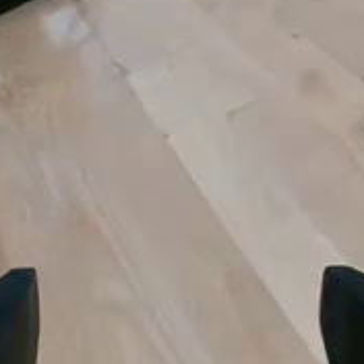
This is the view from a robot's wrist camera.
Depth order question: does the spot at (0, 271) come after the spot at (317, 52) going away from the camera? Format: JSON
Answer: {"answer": false}
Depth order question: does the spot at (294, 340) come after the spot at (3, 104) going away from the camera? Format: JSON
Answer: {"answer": false}
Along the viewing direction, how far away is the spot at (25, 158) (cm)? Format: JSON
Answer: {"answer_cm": 50}
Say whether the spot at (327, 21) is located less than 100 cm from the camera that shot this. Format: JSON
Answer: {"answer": true}
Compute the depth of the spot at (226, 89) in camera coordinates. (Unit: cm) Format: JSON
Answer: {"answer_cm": 50}
